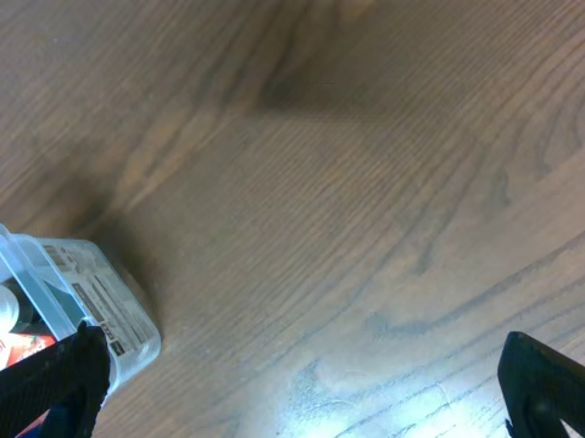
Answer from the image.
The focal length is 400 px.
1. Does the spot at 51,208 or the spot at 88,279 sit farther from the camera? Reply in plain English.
Of the two, the spot at 51,208 and the spot at 88,279, the farther is the spot at 51,208.
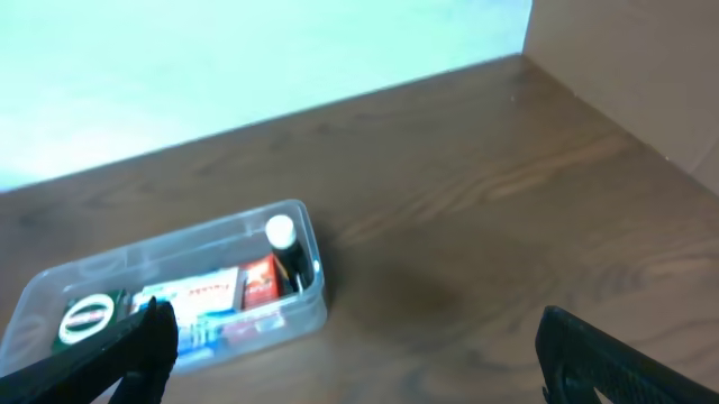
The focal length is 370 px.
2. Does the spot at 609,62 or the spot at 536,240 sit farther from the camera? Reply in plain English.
Of the two, the spot at 609,62 and the spot at 536,240, the farther is the spot at 609,62.
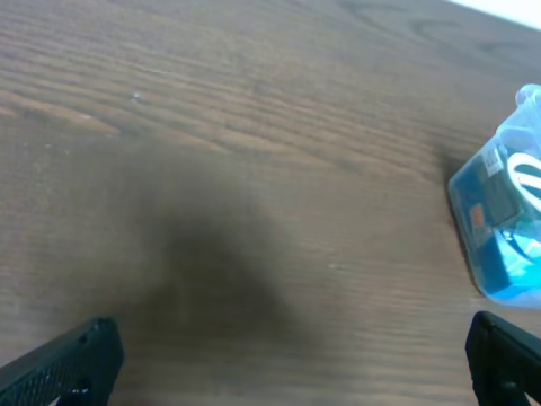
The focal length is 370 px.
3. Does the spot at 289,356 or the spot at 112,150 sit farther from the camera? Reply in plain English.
Of the two, the spot at 289,356 and the spot at 112,150, the farther is the spot at 112,150.
